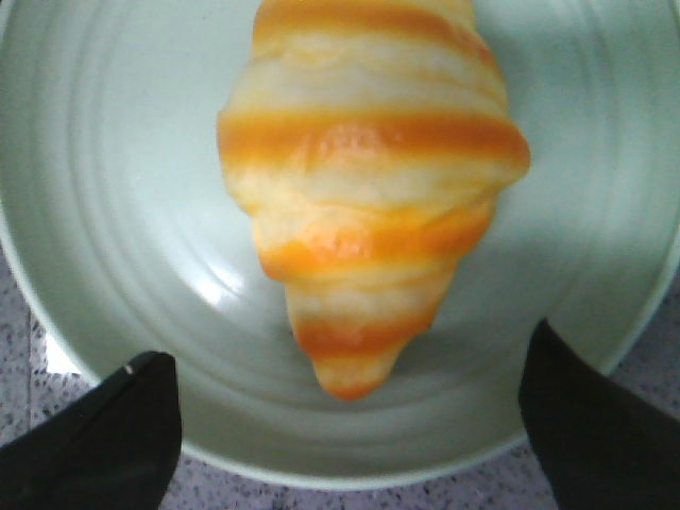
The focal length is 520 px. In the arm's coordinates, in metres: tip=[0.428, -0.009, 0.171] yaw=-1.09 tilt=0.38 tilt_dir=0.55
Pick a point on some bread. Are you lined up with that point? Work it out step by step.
Bread: pixel (372, 148)
Going straight down, the gripper lands at: (351, 364)
Gap right in the picture ≈ 0.005 m
Gap up in the picture ≈ 0.054 m
Picture right, in the arm's axes = (cos(yaw), sin(yaw)) = (cos(-1.09), sin(-1.09)) = (0.462, -0.887)
Picture up, in the arm's axes = (-sin(yaw), cos(yaw)) = (0.887, 0.462)
Move = gap right * picture right + gap up * picture up = 0.005 * (0.462, -0.887) + 0.054 * (0.887, 0.462) = (0.050, 0.021) m
Target = tip + move = (0.428, -0.009) + (0.050, 0.021) = (0.478, 0.012) m
Distance to move = sqrt(0.050^2 + 0.021^2) = 0.054 m
Lined up (within 0.02 m)? 0.054 >= 0.02, so no
